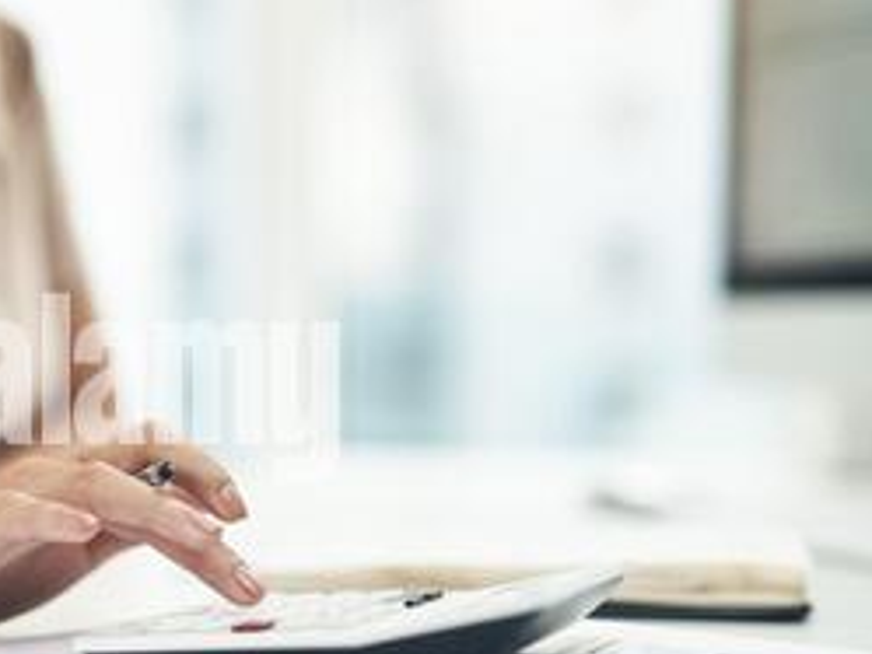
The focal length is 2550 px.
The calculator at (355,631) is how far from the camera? ~81.5 centimetres
